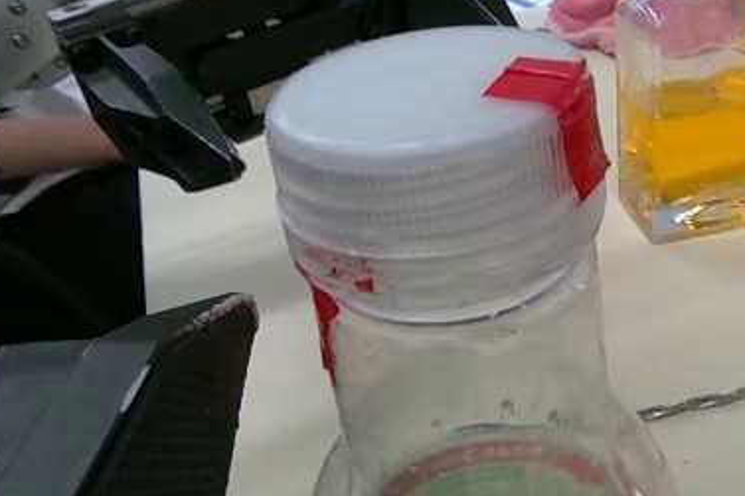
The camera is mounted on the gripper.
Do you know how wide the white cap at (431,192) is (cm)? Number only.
3.5

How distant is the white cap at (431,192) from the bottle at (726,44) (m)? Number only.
0.321

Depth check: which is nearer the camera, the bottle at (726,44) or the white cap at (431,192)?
white cap

